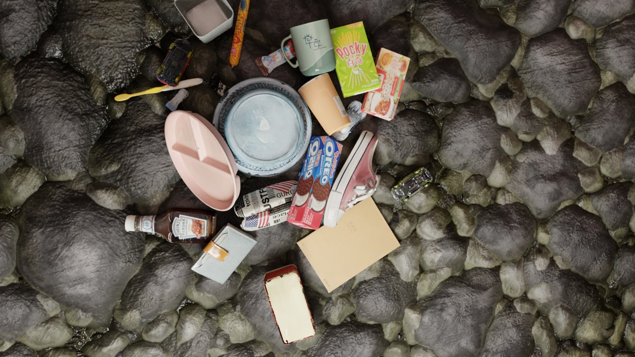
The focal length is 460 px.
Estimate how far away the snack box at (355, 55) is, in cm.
102.0
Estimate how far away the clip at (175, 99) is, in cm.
100.2
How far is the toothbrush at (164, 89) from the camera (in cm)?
99.8
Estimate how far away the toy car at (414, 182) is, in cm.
109.7
